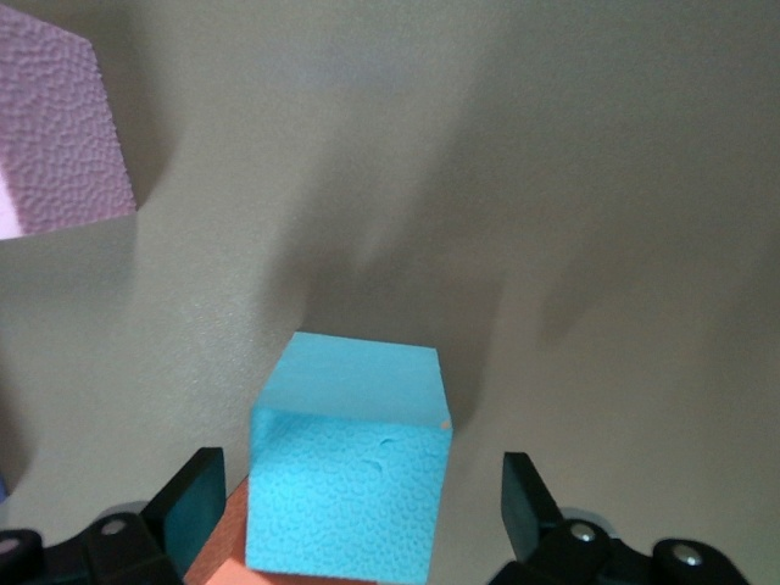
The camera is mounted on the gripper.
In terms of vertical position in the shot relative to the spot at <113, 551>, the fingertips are further up.
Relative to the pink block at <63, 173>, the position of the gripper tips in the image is lower.
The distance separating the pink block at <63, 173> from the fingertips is 136 mm.
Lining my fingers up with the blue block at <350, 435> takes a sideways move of 2 mm left.
